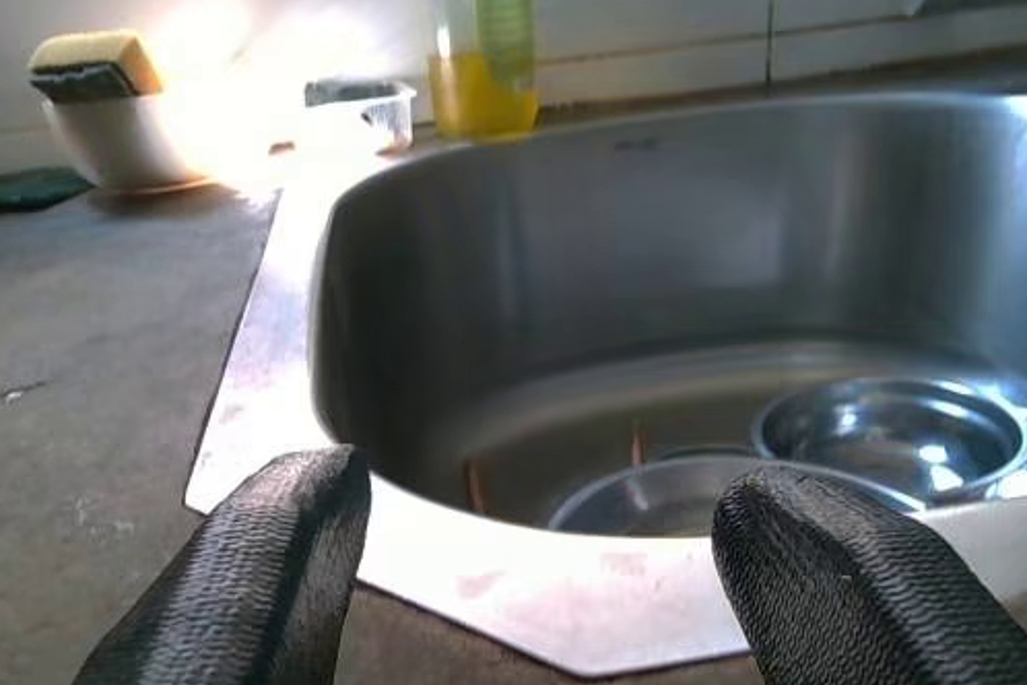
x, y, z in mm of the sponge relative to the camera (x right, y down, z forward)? (-225, -186, 451)
